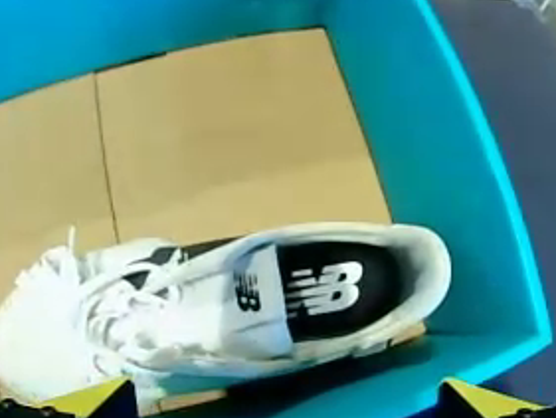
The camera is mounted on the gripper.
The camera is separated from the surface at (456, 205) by 24 centimetres.
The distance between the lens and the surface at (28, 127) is 31 centimetres.
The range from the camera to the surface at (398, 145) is 29 centimetres.
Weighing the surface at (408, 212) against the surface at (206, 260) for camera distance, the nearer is the surface at (206, 260).
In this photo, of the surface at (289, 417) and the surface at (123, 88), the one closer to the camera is the surface at (289, 417).
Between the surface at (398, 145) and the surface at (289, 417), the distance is 20 centimetres.
